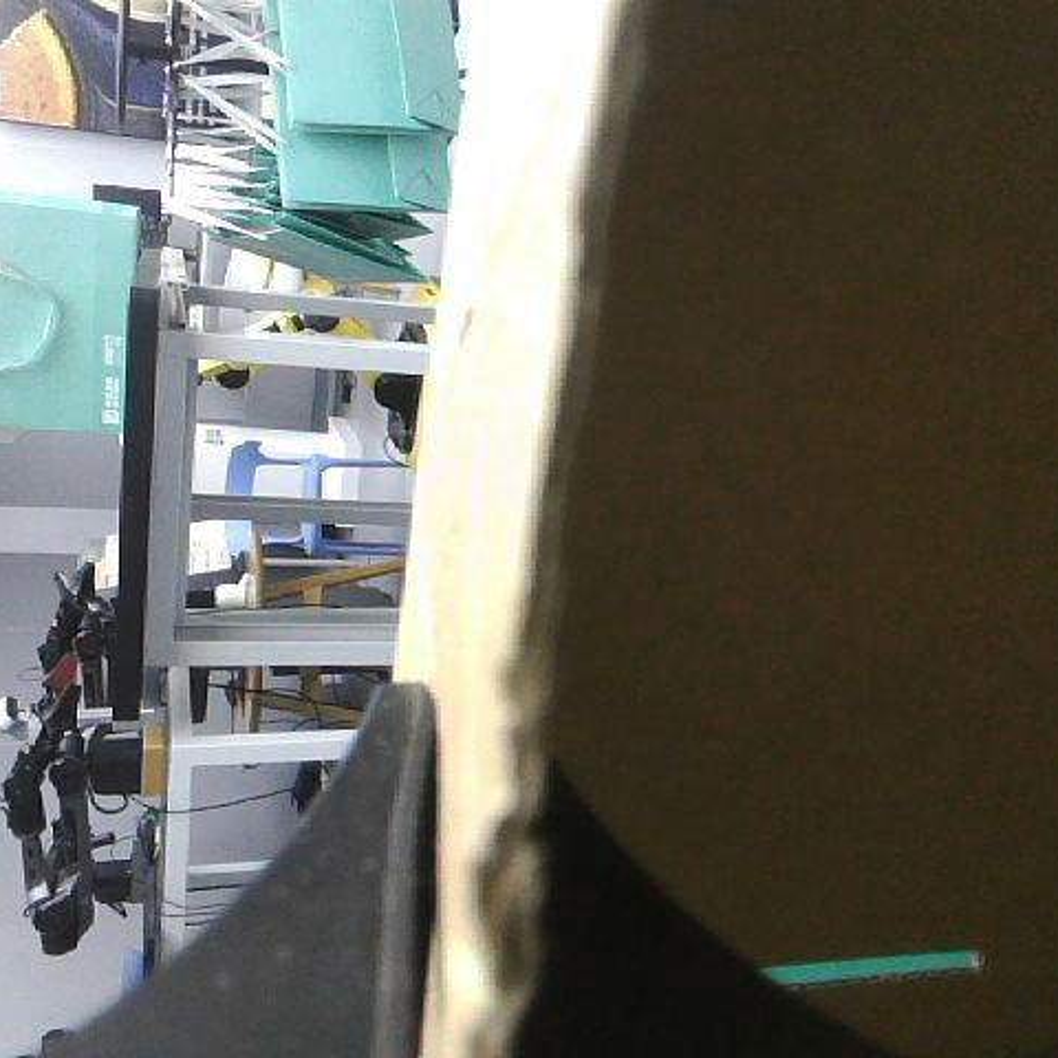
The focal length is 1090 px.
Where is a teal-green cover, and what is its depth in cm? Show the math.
Location: (40, 263)
Edge pixels: (28, 425), (48, 197)
Apparent span = √((48 - 28)² + (425 - 197)²) = 229 px
True span ≈ 49.3 cm
Depth = focal length × true span / apparent span = 1090 × 49.3 / 229 = 234.7 cm
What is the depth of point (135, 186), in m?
6.666
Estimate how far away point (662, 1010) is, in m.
0.062
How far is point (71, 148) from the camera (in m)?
6.550
